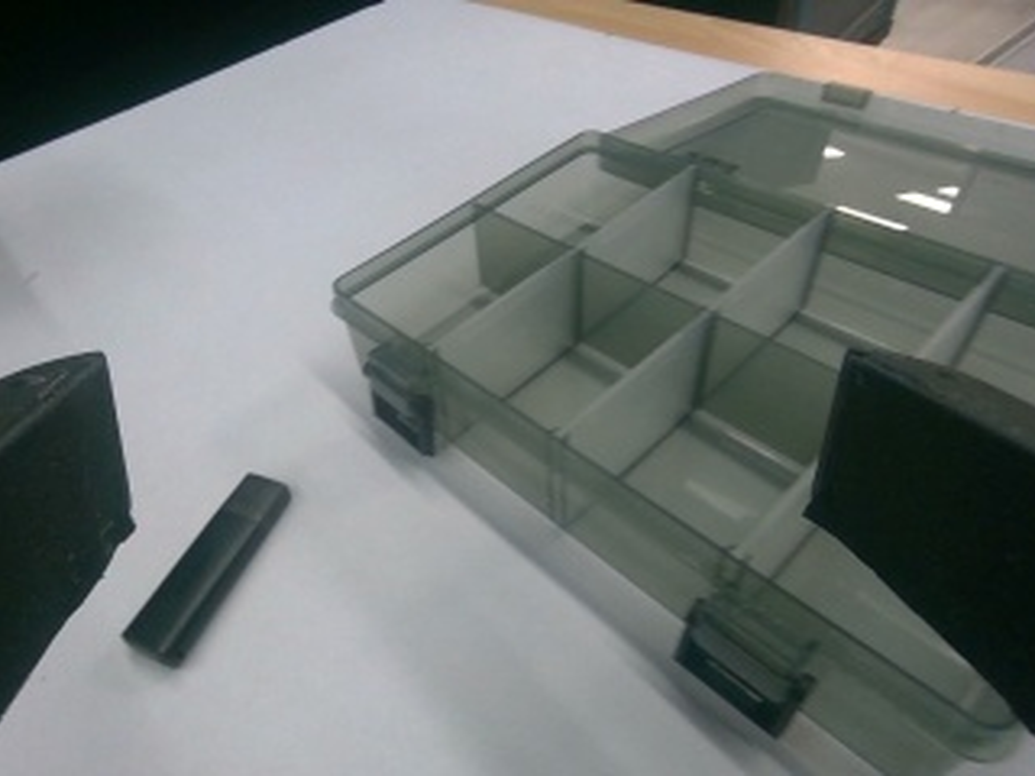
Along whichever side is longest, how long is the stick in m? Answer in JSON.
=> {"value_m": 0.059}
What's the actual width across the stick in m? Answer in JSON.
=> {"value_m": 0.017}
